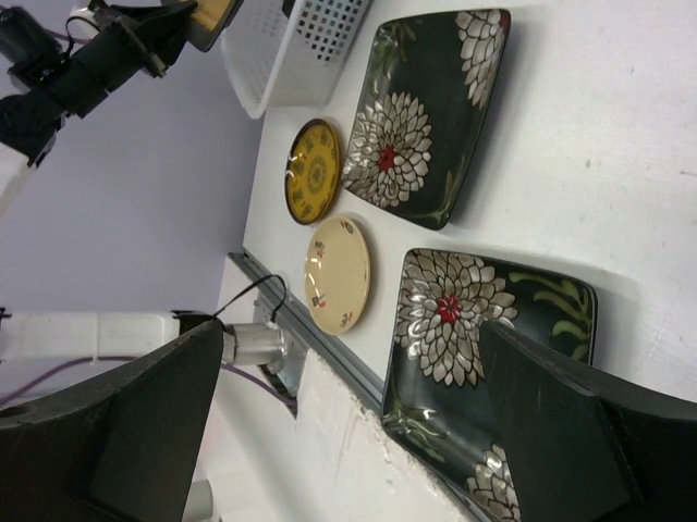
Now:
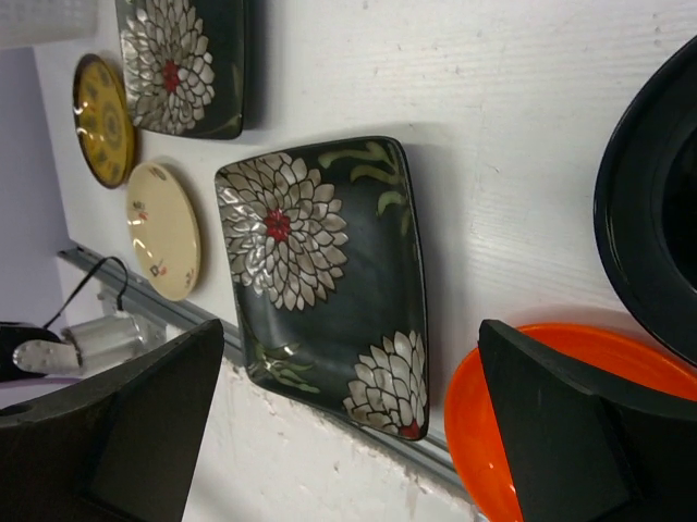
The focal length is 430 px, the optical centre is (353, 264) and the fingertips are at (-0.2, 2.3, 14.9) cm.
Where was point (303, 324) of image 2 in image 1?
[445, 397]
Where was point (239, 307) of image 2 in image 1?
[391, 363]
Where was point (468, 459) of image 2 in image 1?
out of view
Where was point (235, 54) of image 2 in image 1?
[454, 163]
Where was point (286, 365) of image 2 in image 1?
[419, 427]
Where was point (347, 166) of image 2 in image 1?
[535, 288]
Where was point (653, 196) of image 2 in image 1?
out of view
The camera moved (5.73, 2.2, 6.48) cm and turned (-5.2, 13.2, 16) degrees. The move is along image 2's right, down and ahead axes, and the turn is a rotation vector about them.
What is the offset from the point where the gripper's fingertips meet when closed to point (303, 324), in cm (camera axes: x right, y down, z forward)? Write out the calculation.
Match in image 1: (445, 397)
Lens distortion: small
Corrected for the turn = (445, 397) rotated by (5.2, -13.2, -16) degrees = (371, 337)
Parallax in x = 371 − 303 = 68 px
Pixels from centre = 371 − 353 = 18 px
Depth = (focal length × move right − pixels from centre × move ahead) ÷ parallax = (430 × 5.73 − 18 × 6.48) ÷ 68 = (2463.9 − 116.64) ÷ 68 = 2347.26 ÷ 68 = 34.5 cm
Right of the camera = (x − centre x) × depth ÷ focal length = (303 − 353) × 34.5 ÷ 430 = -4.0 cm
Down from the camera = (y − centre y) × depth ÷ focal length = (324 − 264) × 34.5 ÷ 430 = 4.8 cm
Offset = (right, down, depth) − fingertips = (-4.0, 4.8, 34.5) − (-0.2, 2.3, 14.9) = (-3.8, 2.5, 19.6) cm
Would closing now pinch that exact spot? no
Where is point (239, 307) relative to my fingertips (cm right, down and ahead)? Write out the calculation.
Match in image 1: (391, 363)
Lens distortion: small
Corrected for the turn = (391, 363) rotated by (5.2, -13.2, -16) degrees = (313, 323)
Parallax in x = 313 − 239 = 74 px
Pixels from centre = 313 − 353 = -40 px
Depth = (focal length × move right − pixels from centre × move ahead) ÷ parallax = (430 × 5.73 − (-40) × 6.48) ÷ 74 = (2463.9 − (-259.2)) ÷ 74 = 2723.1 ÷ 74 = 36.8 cm
Right of the camera = (x − centre x) × depth ÷ focal length = (239 − 353) × 36.8 ÷ 430 = -9.8 cm
Down from the camera = (y − centre y) × depth ÷ focal length = (307 − 264) × 36.8 ÷ 430 = 3.7 cm
Offset = (right, down, depth) − fingertips = (-9.8, 3.7, 36.8) − (-0.2, 2.3, 14.9) = (-9.6, 1.4, 21.9) cm
Would closing now pinch that exact spot? no
